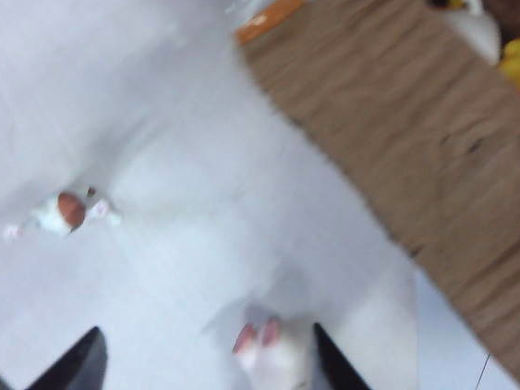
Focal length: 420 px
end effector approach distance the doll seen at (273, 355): 0.070 metres
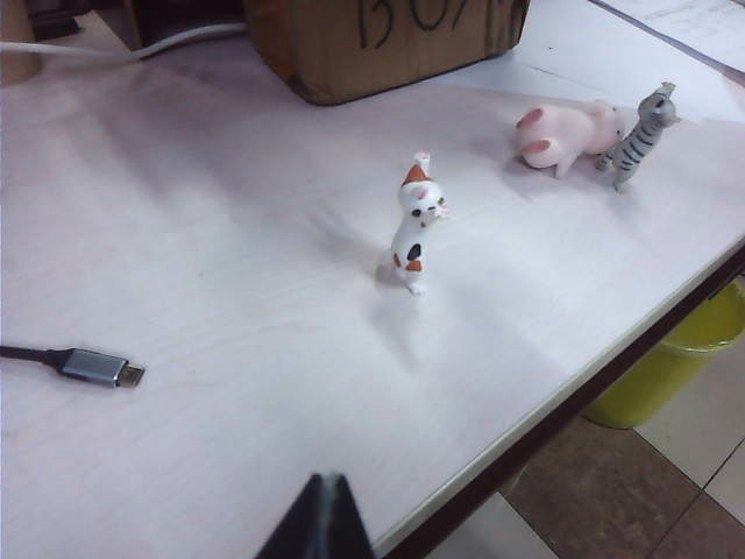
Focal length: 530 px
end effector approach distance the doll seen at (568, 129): 0.239 metres
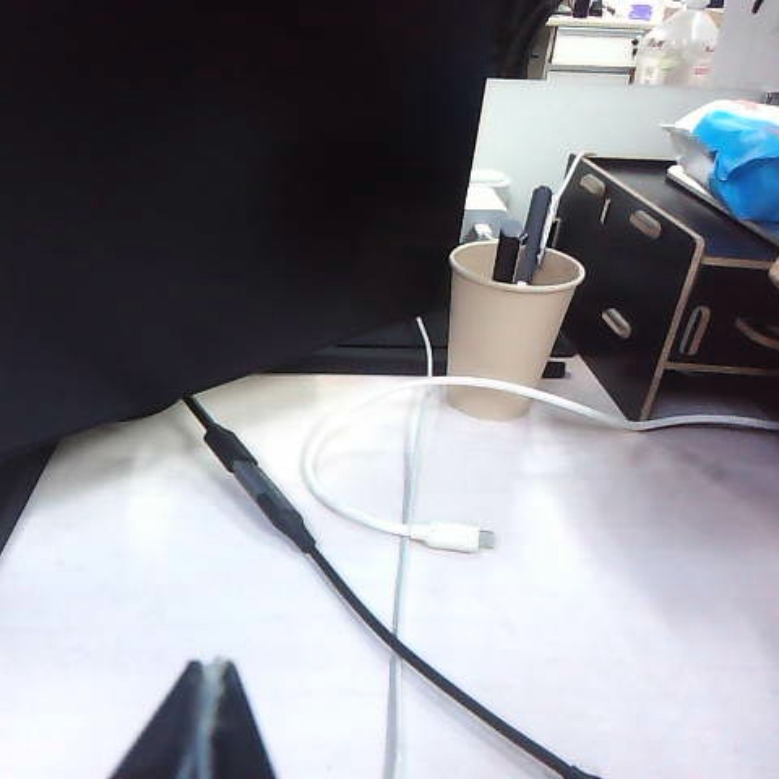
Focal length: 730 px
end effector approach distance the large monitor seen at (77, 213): 0.230 metres
